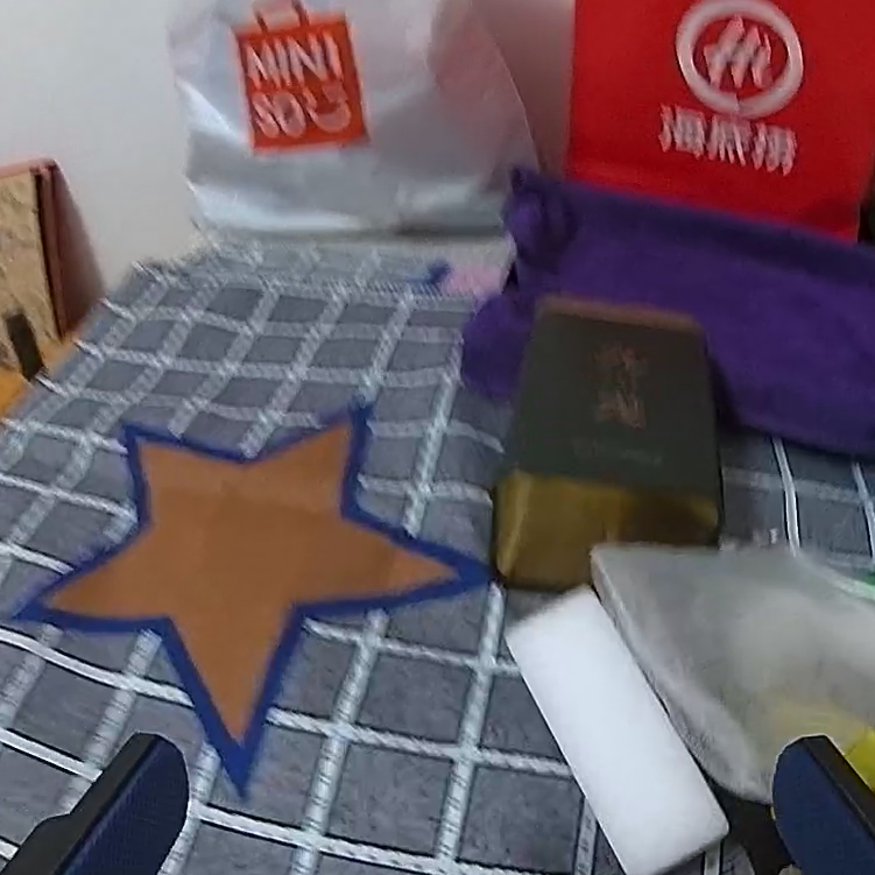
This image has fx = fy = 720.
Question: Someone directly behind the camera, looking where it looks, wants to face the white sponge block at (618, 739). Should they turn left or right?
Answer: Right

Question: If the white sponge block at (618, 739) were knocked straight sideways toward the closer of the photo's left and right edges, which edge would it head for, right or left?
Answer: Right

